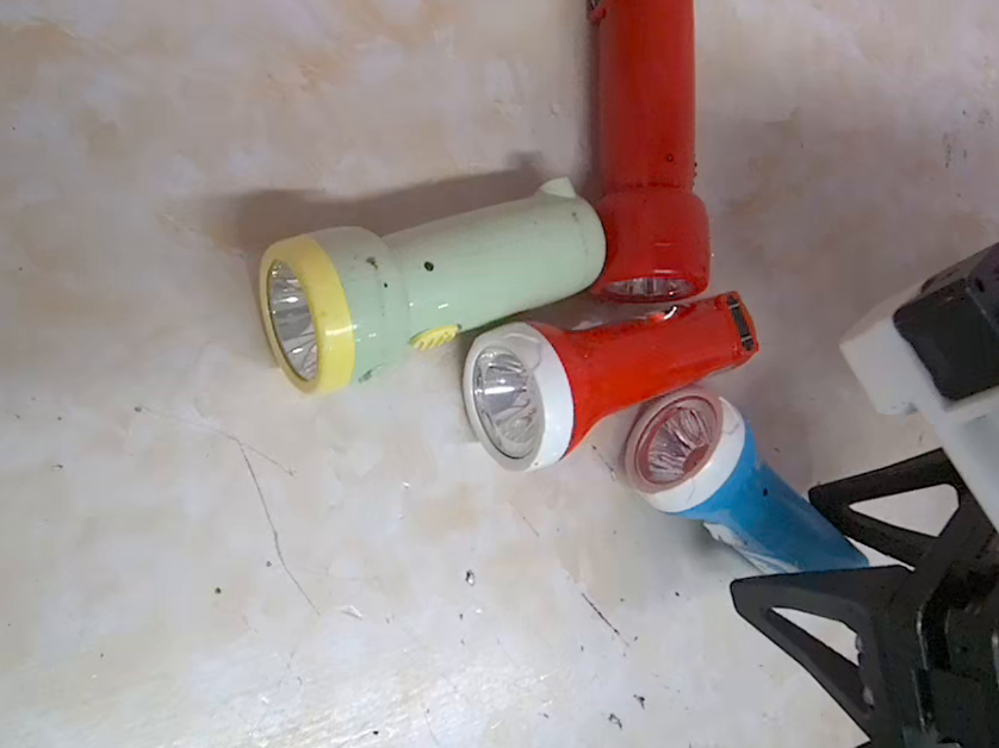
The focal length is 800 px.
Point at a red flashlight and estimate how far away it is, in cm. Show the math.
Location: (638, 4)
Edge pixels: (598, 130), (694, 128)
Size in the image = √((694 - 598)² + (130 - 128)²) = 96 px
True size ≈ 3.5 cm
Depth = focal length × true size / size in the image = 800 × 3.5 / 96 = 29.2 cm
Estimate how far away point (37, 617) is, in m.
0.23
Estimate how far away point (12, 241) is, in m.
0.23
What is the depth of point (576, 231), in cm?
27.7
